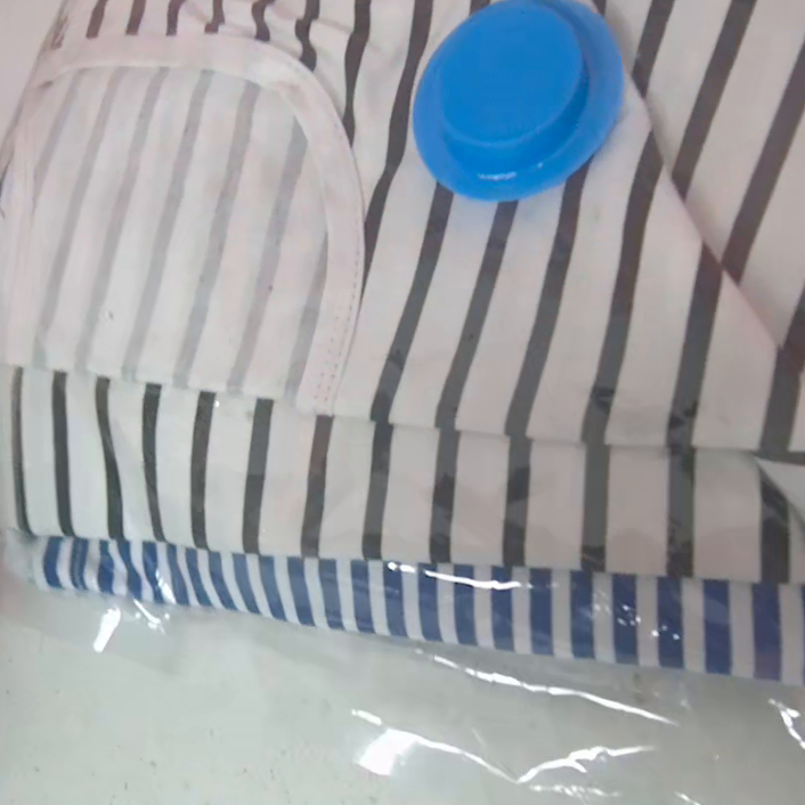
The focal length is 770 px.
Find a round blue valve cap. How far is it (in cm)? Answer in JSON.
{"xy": [519, 98], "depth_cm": 18.5}
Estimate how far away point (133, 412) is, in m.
0.24
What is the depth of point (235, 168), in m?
0.23
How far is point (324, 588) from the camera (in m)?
0.22
